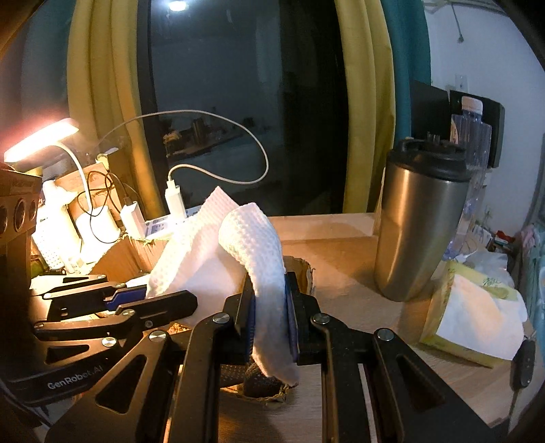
If I'm looking through this camera, how far away is the spot at (381, 259)? Measure in cm. Answer in a sentence.
That's 20.6 cm.
If I'm looking through this camera, how far away is the spot at (176, 107)? Measure in cm. Answer in a sentence.
That's 56.7 cm.
If I'm looking through this camera, how far away is the spot at (222, 230)? Measure in cm. Answer in a sentence.
That's 13.1 cm.
If I'm looking through this camera, how far away is the spot at (294, 128)? Measure in cm. Answer in a sentence.
That's 73.5 cm.
If I'm looking through this camera, how far away is the spot at (305, 384)? Measure in cm. Answer in a sentence.
That's 14.5 cm.
If I'm looking through this camera, how far away is the spot at (308, 71)? Measure in cm. Answer in a sentence.
That's 63.8 cm.
Would you say the spot at (319, 276) sits under 10 cm away from the camera?
nope
Measure the straight-line distance from the spot at (381, 259) to the spot at (305, 384). Measure in cm. Tell me briefly.
Somewhere around 15.1 cm.
